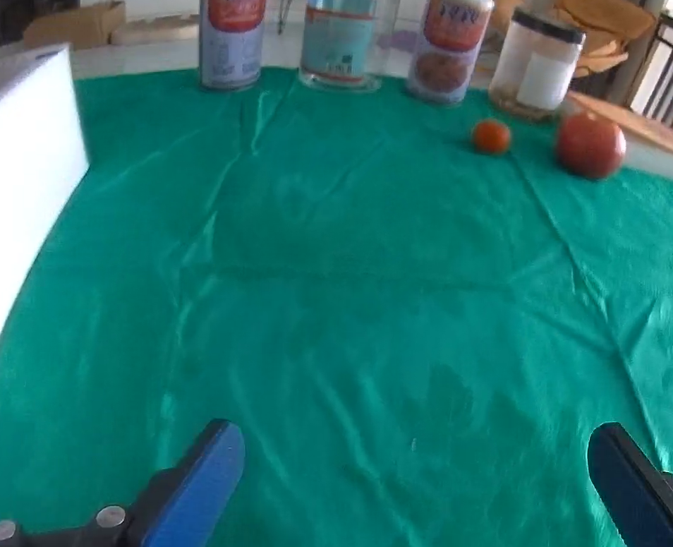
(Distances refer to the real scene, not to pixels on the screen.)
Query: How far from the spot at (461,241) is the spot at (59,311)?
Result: 241 millimetres
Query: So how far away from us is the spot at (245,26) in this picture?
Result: 348 millimetres
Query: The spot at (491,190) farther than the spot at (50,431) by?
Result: 153 millimetres
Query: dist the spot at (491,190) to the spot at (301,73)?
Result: 235 millimetres
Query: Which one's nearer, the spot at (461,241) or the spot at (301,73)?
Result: the spot at (461,241)
